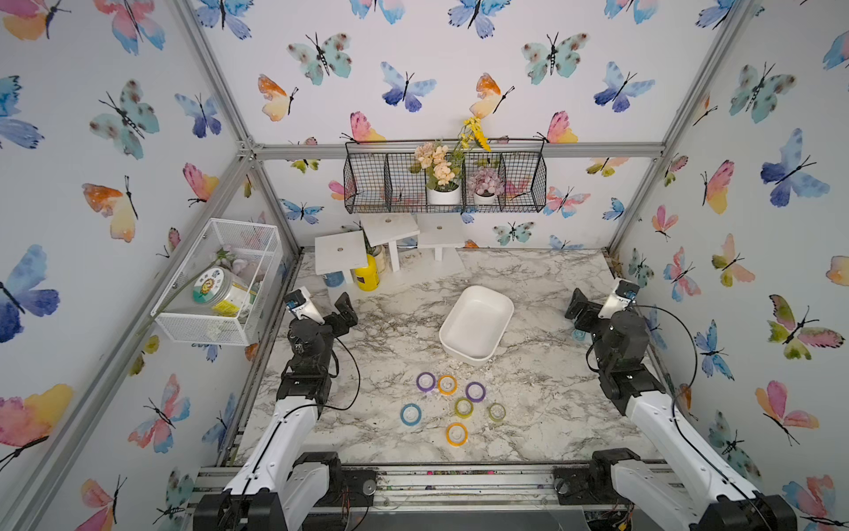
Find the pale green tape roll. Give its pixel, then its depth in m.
(497, 411), 0.864 m
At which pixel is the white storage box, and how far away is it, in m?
(475, 329), 1.024 m
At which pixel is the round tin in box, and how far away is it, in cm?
(215, 285), 64.2 cm
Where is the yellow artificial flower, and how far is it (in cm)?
(476, 132), 82.8 cm
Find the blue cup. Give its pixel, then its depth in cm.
(335, 279), 107.7 cm
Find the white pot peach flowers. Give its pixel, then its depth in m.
(441, 165), 0.822 m
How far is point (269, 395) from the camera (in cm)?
89.7
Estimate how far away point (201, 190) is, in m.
0.813
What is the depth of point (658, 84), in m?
0.845
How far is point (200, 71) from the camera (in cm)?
77.7
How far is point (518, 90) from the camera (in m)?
0.862
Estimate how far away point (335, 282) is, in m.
1.093
